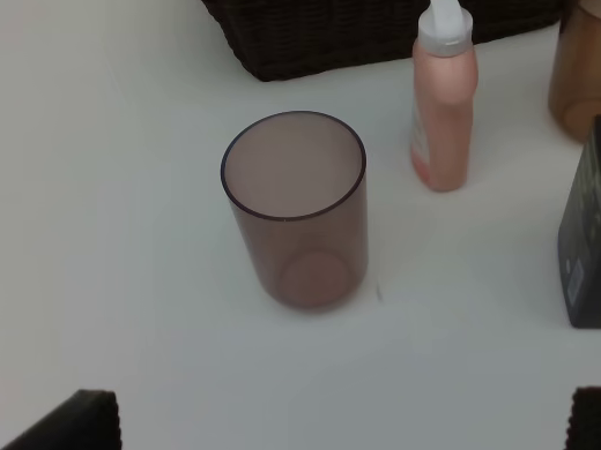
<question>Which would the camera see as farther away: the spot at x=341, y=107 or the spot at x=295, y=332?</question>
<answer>The spot at x=341, y=107 is the farther one.</answer>
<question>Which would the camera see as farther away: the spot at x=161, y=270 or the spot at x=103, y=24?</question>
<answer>The spot at x=103, y=24 is the farther one.</answer>
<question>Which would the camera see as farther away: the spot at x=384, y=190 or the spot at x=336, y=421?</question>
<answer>The spot at x=384, y=190 is the farther one.</answer>
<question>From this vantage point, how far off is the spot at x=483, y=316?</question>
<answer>Somewhere near 401 millimetres.</answer>
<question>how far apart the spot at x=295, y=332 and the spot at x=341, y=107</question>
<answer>Around 182 millimetres, point to point.</answer>
